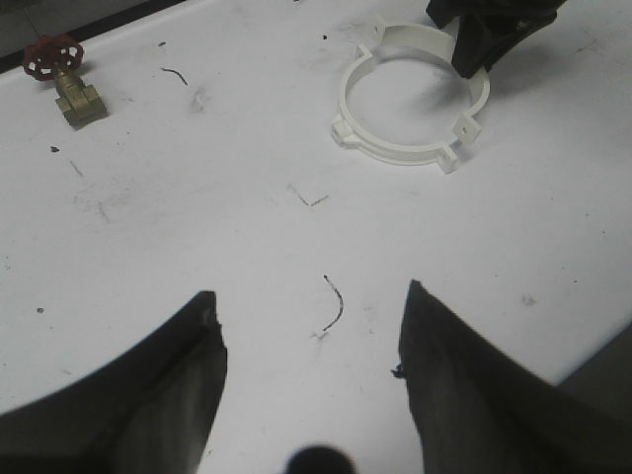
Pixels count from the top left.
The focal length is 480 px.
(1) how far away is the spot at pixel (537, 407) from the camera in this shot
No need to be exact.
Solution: Around 3 in.
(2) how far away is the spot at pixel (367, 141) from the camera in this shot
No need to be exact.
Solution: Around 16 in.
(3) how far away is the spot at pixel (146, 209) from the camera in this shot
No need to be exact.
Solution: Around 15 in.
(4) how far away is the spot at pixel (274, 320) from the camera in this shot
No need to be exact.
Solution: Around 14 in.
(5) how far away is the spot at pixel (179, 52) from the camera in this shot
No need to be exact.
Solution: Around 19 in.
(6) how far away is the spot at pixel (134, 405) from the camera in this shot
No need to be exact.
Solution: Around 3 in.
